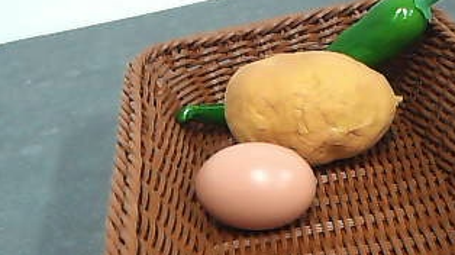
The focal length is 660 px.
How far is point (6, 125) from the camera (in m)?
0.524
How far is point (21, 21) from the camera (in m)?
0.692
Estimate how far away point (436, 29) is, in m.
0.380
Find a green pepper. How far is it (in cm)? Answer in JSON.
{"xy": [386, 26], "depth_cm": 38.6}
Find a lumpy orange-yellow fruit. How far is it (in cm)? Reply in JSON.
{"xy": [312, 106], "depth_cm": 33.9}
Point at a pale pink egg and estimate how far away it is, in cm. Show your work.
Position in the image: (257, 184)
Edge pixels: (196, 178), (313, 194)
Apparent span = √((313 - 196)² + (194 - 178)²) = 118 px
Physical span ≈ 5.8 cm
Distance from the camera = focal length · physical span / apparent span = 660 · 5.8 / 118 = 32.4 cm
